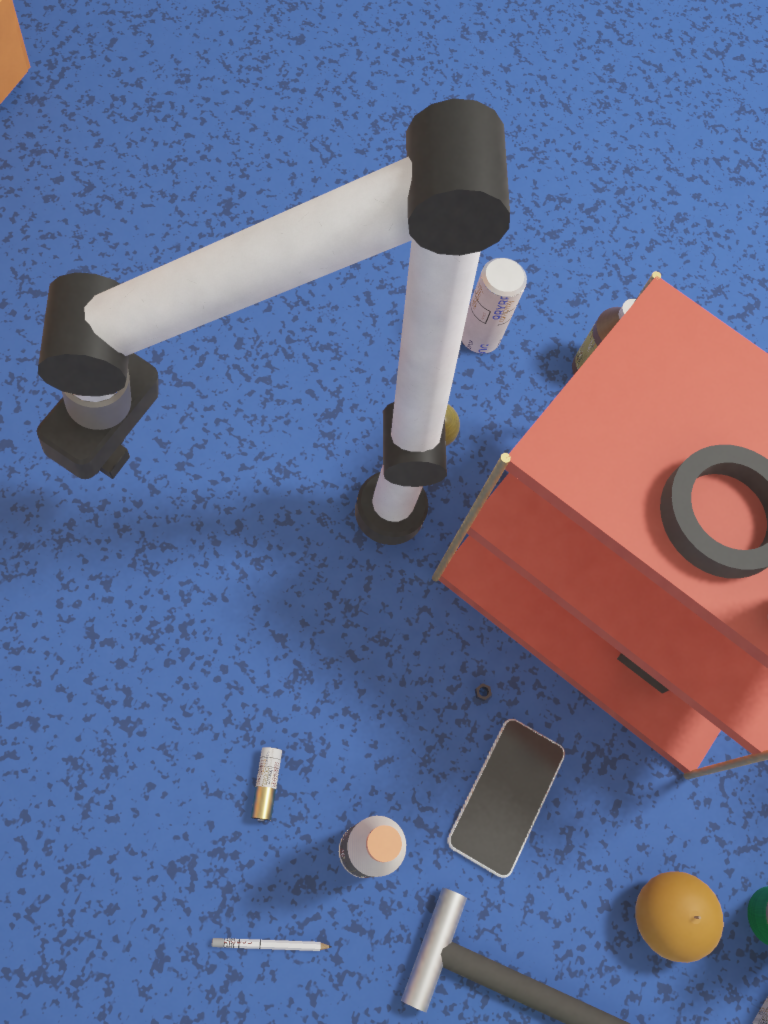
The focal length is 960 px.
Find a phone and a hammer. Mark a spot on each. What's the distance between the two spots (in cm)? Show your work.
Phone: pixel (506, 798), depth ≈ 100.9 cm
Hammer: pixel (486, 972), depth ≈ 93.0 cm
Offset in the image plane ≈ 14.8 cm
Depth offset = 100.9 - 93.0 = 7.9 cm
Straight-line distance = √(offset in the image plane² + depth offset²) = √(14.8² + 7.9²) = 16.8 cm
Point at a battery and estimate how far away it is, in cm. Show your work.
Position in the image: (266, 784)
Edge pixels: (260, 820), (272, 748)
Apparent size = √((272 - 260)² + (820 - 748)²) = 73 px
Actual size ≈ 7.1 cm
Distance = focal length · actual size / apparent size = 960 · 7.1 / 73 = 93.4 cm
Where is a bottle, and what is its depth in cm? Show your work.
Position in the image: (372, 847)
Edge pixels: (372, 816), (372, 876)
Apparent size = 876 - 816 = 60 px
Actual size ≈ 5.1 cm
Distance = focal length · actual size / apparent size = 960 · 5.1 / 60 = 81.6 cm
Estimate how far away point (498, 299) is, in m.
1.099
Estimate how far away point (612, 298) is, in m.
1.271
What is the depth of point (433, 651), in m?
1.066
